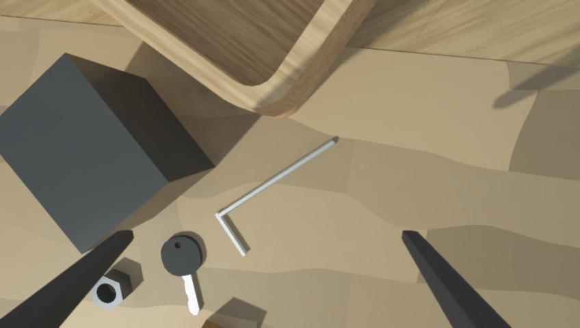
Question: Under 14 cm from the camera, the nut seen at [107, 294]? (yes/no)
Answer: no

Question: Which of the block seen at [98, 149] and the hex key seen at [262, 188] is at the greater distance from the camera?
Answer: hex key

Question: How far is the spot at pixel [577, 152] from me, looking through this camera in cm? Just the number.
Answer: 15.5

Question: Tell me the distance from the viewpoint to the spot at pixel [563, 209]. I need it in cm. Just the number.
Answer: 15.8

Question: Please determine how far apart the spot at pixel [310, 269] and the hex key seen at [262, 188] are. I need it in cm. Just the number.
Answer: 5.7

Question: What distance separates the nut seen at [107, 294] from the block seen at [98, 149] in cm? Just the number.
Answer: 11.5

